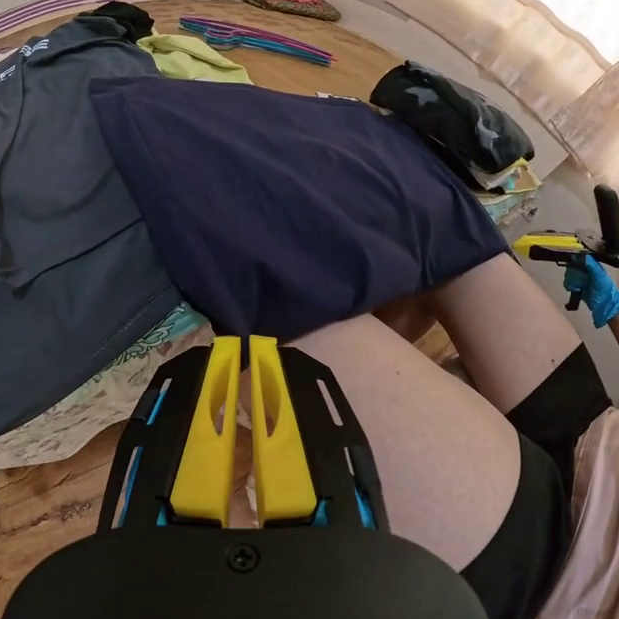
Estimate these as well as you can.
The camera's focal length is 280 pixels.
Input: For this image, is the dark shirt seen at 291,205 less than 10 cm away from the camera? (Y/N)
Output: N.
